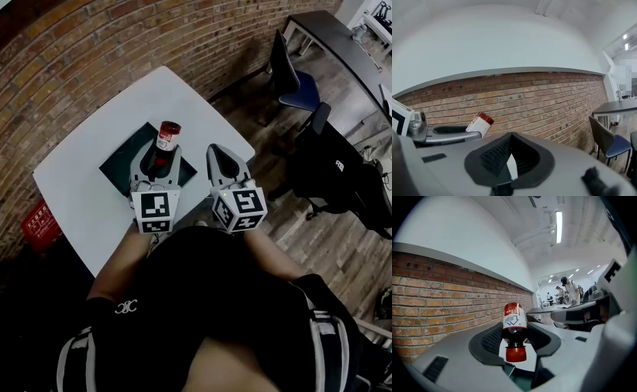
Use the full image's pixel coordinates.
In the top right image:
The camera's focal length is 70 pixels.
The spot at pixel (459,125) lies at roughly 54.0 cm from the camera.
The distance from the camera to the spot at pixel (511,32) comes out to 69.3 cm.
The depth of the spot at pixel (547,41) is 78.5 cm.
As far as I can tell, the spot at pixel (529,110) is 69.9 cm from the camera.
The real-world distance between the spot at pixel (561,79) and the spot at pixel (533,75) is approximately 40.6 cm.
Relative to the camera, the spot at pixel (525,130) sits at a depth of 65.4 cm.
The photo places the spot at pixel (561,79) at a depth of 87.4 cm.
